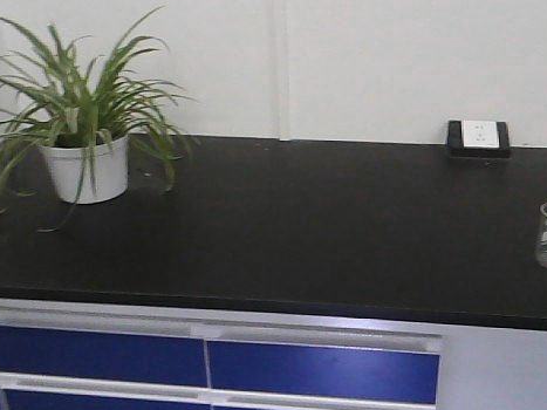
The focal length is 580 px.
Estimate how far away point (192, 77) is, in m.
1.489
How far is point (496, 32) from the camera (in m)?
1.395
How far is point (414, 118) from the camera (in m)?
1.486
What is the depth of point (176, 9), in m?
1.433
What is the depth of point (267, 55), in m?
1.447
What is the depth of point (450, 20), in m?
1.391
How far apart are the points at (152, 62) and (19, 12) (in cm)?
34.9
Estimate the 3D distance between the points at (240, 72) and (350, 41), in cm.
29.1
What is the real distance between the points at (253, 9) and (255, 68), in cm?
14.4
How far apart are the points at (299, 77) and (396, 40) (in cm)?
26.1
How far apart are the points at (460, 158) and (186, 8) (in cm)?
77.5
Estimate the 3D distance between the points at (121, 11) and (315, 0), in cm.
49.6
